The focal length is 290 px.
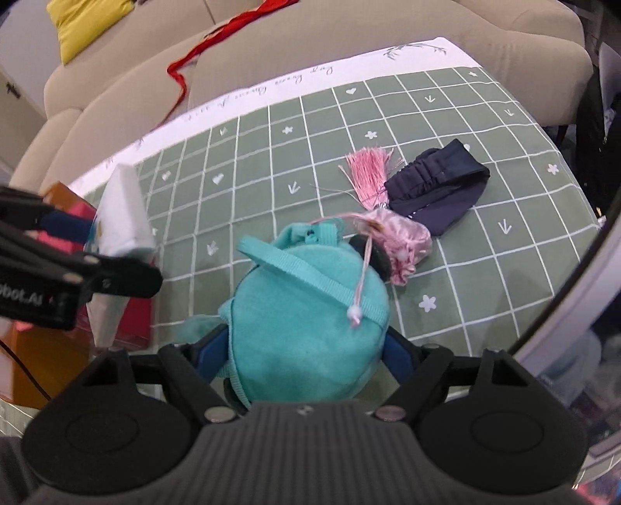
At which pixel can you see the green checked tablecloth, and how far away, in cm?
[484,280], 20.1 cm

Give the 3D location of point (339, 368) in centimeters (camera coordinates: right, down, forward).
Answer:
(1.6, 5.0, 12.9)

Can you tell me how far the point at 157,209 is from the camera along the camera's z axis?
34.5 centimetres

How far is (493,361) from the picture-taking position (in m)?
0.079

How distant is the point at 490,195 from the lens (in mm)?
228

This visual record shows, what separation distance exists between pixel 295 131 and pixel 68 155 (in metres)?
0.823

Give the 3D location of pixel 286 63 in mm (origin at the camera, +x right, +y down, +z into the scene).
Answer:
(-35, -355, 432)

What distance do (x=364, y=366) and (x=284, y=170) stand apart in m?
0.236

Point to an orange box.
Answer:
(39, 349)

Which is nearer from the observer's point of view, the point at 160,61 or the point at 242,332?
the point at 242,332

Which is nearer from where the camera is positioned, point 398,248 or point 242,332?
point 242,332

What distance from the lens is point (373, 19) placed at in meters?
0.434

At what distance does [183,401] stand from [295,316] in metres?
0.076

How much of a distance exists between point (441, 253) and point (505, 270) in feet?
0.194

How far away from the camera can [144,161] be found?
416mm

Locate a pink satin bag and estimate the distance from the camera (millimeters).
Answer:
(403, 241), 198 millimeters

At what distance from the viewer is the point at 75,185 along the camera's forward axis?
1.638ft

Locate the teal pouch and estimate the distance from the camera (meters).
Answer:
(306, 326), 0.134 meters

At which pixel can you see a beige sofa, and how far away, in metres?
(349, 39), 0.419 metres

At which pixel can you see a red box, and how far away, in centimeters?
(134, 315), 25.1 centimeters

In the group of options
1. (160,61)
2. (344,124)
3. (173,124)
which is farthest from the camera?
(160,61)

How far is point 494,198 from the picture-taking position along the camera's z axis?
0.226m

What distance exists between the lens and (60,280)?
0.081 meters
